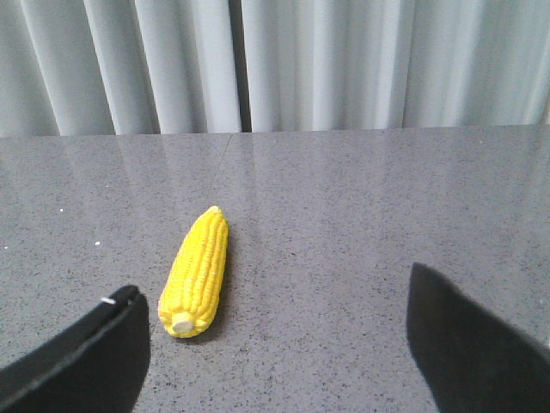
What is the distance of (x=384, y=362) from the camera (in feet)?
1.119

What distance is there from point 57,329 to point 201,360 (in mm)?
140

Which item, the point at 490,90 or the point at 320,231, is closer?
the point at 320,231

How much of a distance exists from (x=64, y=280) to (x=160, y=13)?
0.473 meters

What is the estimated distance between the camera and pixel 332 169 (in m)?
0.636

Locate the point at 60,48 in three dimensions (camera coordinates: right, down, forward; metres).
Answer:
(-0.368, -0.257, 0.742)

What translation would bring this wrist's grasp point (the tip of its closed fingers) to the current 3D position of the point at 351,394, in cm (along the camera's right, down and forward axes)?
(5.6, 11.6, 20.2)

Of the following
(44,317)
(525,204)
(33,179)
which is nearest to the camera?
(44,317)

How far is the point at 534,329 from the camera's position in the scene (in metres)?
0.362

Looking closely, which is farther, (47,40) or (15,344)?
(47,40)

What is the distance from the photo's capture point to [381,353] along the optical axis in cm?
34.8

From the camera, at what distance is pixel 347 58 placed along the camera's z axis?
2.411 feet

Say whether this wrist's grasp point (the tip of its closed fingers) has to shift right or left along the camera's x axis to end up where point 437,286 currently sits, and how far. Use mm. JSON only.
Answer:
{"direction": "right", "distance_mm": 37}

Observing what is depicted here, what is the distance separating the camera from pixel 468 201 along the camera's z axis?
53.9 cm

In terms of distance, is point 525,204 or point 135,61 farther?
point 135,61

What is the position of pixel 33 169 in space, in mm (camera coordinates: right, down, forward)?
(-383, -44, 687)

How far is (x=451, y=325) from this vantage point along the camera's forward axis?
9.2 centimetres

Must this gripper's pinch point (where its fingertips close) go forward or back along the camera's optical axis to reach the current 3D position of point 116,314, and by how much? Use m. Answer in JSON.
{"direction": "back", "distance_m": 0.021}

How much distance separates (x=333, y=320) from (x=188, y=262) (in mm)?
141

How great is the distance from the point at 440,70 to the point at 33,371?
77.2 centimetres

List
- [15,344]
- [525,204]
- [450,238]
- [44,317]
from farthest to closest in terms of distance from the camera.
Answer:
[525,204], [450,238], [44,317], [15,344]

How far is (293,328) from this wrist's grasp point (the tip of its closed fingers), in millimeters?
273

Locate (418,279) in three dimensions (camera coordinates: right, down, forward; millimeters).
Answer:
(40, 22, 115)

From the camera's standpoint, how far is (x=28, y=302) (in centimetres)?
41.7

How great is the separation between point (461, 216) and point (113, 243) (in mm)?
414

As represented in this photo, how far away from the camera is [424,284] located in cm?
10.7

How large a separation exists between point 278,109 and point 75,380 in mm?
737
